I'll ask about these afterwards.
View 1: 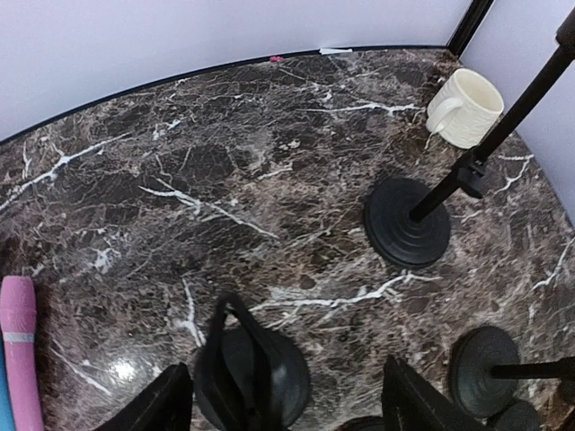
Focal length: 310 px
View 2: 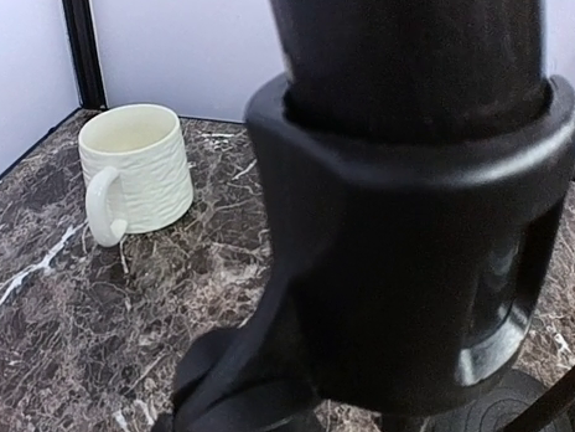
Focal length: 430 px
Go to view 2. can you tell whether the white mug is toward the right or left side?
left
